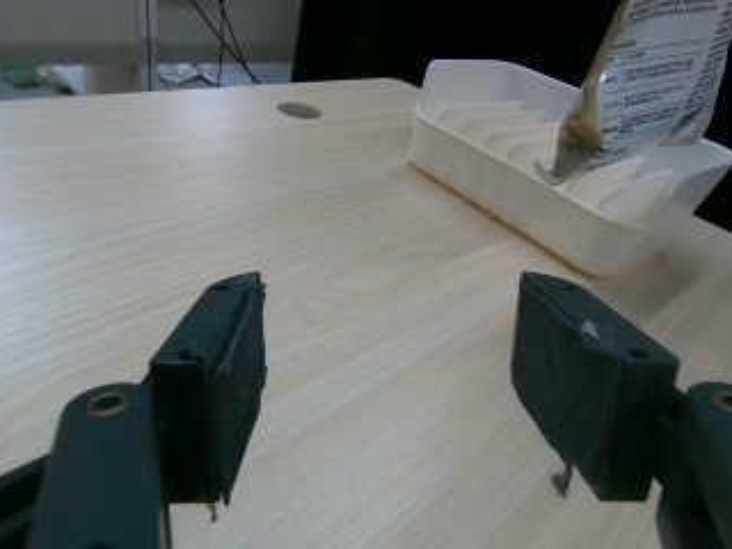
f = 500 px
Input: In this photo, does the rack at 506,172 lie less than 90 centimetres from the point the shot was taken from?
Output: Yes
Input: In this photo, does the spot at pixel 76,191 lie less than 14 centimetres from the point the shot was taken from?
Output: No
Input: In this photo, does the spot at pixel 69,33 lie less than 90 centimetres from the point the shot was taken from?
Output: No
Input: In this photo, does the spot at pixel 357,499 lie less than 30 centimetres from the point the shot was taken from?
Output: Yes
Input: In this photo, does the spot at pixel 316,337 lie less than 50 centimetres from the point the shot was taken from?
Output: Yes
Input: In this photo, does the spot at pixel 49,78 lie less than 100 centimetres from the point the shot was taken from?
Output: No
